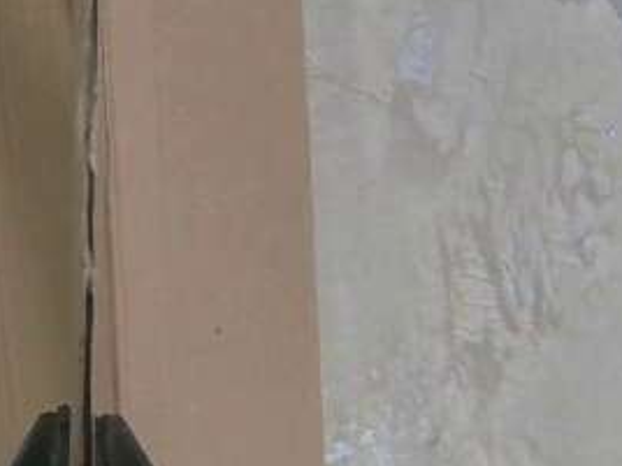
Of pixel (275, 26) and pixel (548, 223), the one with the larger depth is pixel (548, 223).
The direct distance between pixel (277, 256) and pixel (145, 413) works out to 4.6 cm.
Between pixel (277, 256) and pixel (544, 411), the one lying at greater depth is pixel (544, 411).
